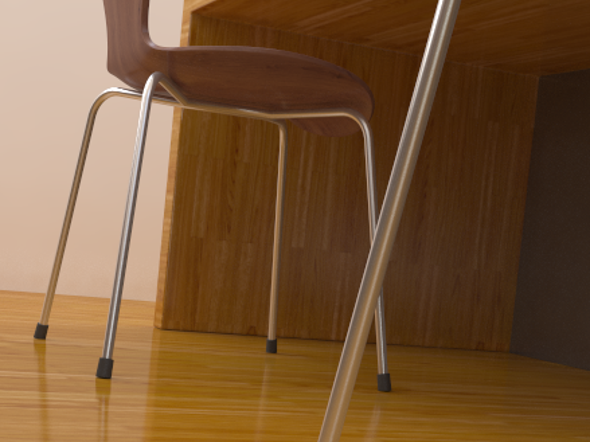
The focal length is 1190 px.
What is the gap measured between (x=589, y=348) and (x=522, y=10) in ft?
2.20

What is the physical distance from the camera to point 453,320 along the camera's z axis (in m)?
2.33

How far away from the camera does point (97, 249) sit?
2.87m

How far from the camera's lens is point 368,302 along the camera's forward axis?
69 centimetres

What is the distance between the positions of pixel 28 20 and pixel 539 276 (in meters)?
1.32

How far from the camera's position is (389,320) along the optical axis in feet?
7.47

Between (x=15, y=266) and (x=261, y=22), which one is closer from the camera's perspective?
(x=261, y=22)

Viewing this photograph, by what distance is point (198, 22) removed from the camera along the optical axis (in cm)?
213

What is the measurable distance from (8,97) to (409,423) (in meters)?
1.81

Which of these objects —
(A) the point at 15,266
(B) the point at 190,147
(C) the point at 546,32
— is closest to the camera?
(C) the point at 546,32

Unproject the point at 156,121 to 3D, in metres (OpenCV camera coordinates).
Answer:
(-0.33, -0.24, 2.92)

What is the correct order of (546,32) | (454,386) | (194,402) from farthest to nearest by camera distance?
(546,32)
(454,386)
(194,402)

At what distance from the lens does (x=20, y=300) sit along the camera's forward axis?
2511 millimetres

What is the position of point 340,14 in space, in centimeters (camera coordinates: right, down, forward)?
(8, -34, 199)

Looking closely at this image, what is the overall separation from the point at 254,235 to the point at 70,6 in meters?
0.96

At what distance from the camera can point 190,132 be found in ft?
6.97

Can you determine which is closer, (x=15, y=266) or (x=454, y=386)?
(x=454, y=386)

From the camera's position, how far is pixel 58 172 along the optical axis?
2836mm

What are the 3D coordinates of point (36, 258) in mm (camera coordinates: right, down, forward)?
(-602, 90, 2820)

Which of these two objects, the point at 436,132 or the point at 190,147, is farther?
the point at 436,132

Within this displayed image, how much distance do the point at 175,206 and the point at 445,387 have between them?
700mm

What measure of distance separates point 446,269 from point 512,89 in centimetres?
38

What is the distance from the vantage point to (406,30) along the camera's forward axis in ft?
6.76
